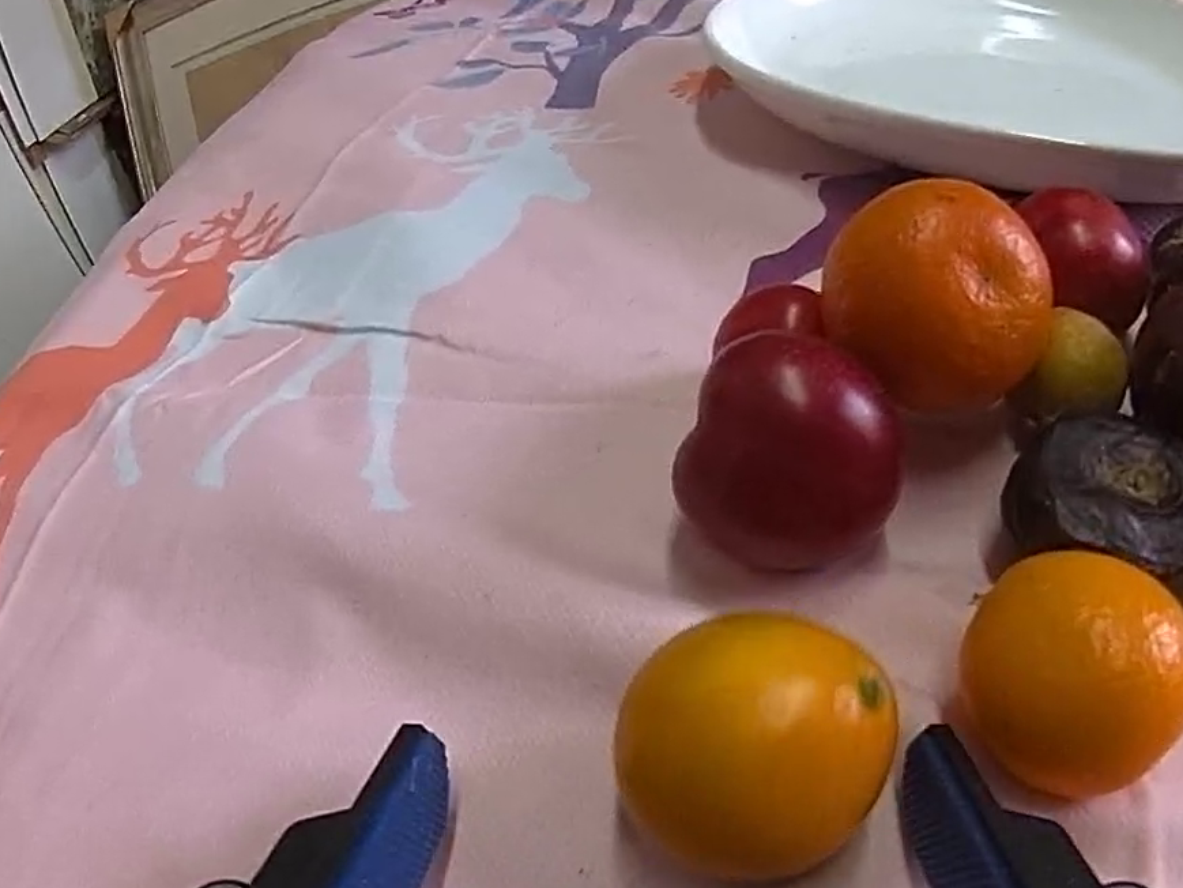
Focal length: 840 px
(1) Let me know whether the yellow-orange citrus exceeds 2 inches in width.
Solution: No
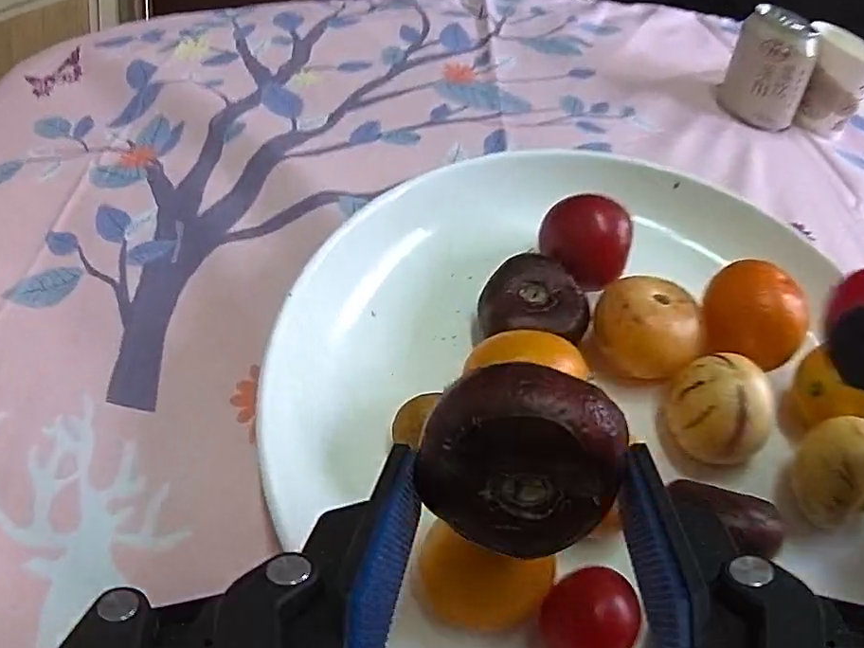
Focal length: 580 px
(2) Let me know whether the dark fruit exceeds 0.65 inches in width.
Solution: Yes
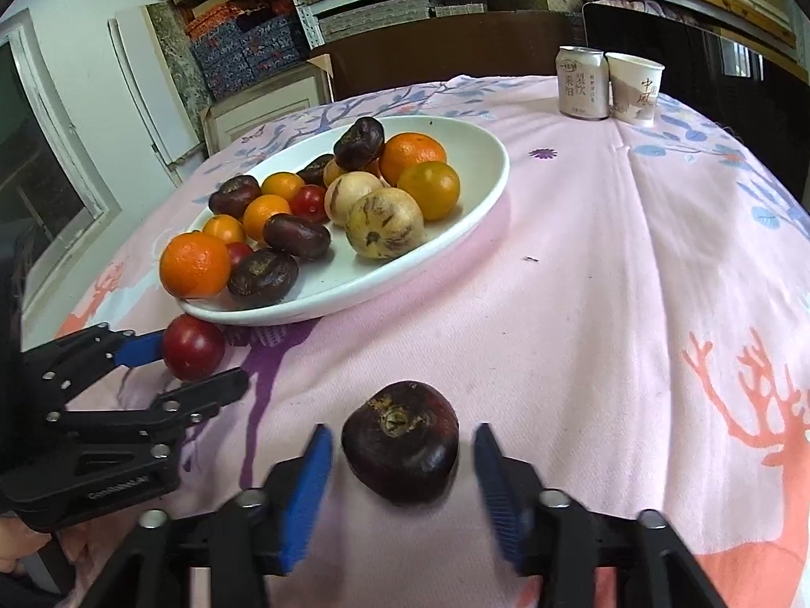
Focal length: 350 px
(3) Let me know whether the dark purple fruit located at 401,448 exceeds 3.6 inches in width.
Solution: No
